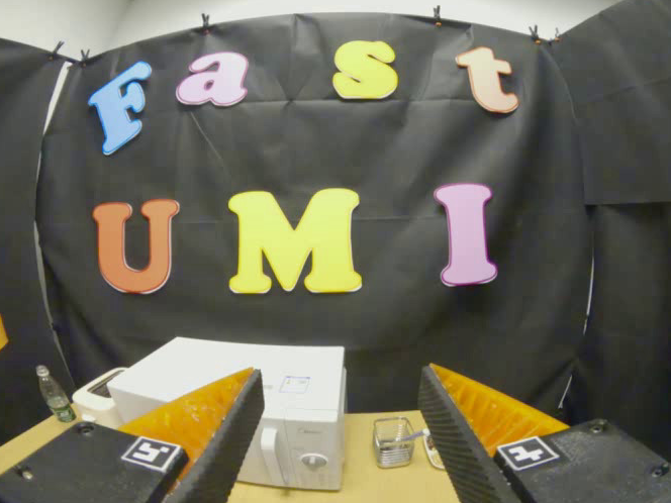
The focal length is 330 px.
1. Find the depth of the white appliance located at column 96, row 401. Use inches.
17.1
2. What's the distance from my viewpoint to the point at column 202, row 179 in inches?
33.4
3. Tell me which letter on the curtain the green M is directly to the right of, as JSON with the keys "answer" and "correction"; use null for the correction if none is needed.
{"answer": "U", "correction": "The M is yellow, not green."}
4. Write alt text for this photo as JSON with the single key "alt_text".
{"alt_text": "View between two gripper fingers of a table with a white microwave, a wire basket and a bottle, in front of a black curtain with colourful letters spelling Fast UMI"}
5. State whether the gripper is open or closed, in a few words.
The gripper is open.
